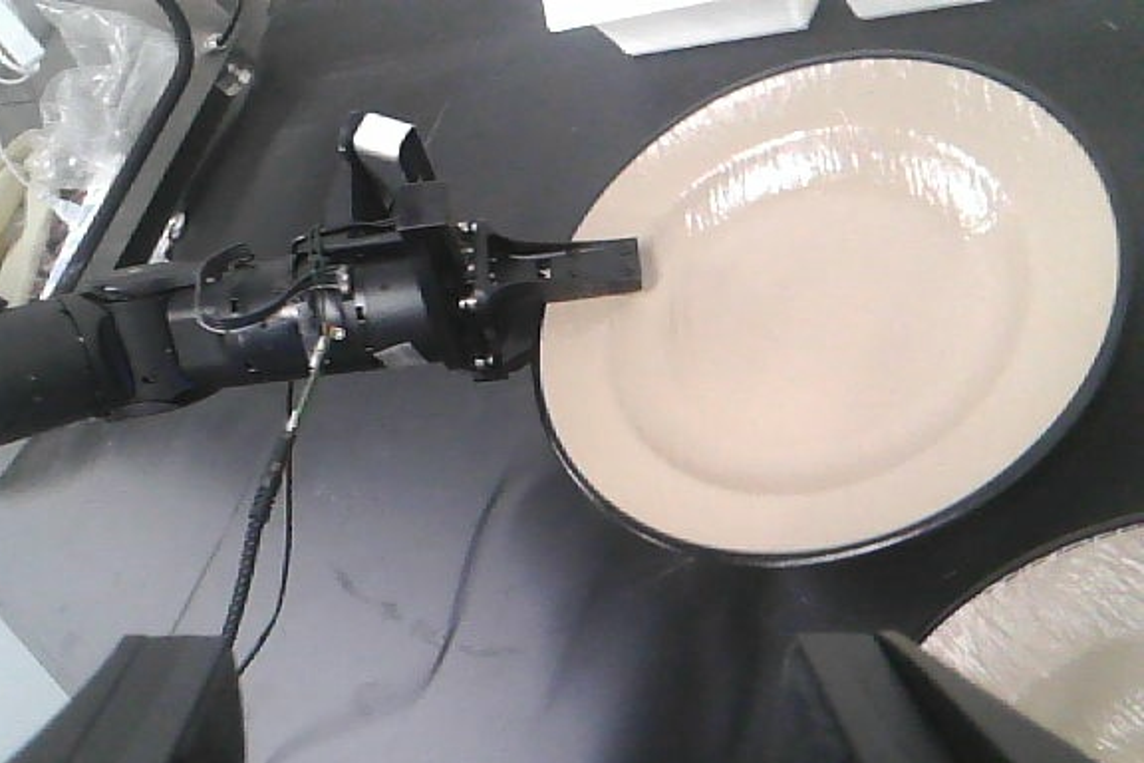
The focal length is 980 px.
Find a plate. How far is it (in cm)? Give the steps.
Pixel: (872, 322)
Endpoints: (551, 428), (1106, 191)
Size in the image = sqrt((1106 - 551)^2 + (428 - 191)^2) = 603 px
Physical size ≈ 21.8 cm
Depth = focal length * physical size / size in the image = 980 * 21.8 / 603 = 35.4 cm
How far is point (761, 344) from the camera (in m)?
0.409
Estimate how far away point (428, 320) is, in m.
0.407
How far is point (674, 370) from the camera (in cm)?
43.2
